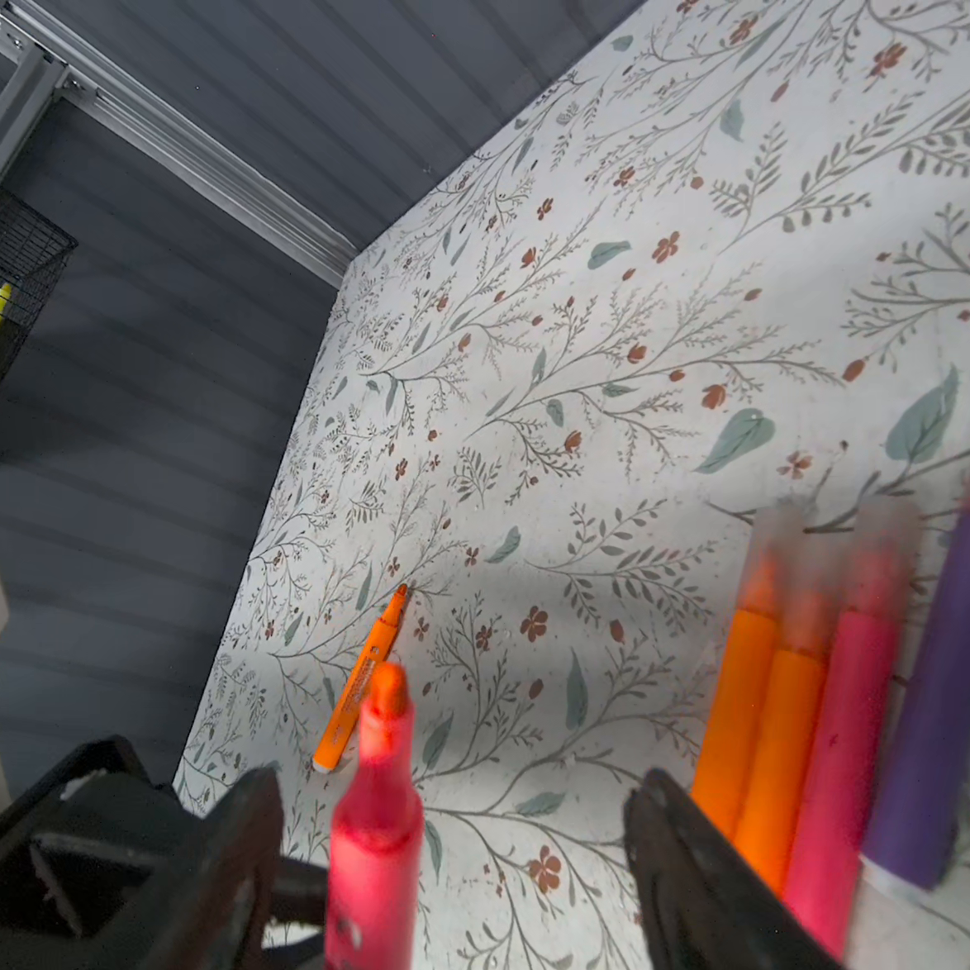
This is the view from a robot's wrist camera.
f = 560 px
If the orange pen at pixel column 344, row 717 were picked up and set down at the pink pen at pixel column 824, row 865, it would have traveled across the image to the right.
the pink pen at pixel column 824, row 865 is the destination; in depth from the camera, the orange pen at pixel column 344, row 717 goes closer
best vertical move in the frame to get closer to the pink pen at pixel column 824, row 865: down
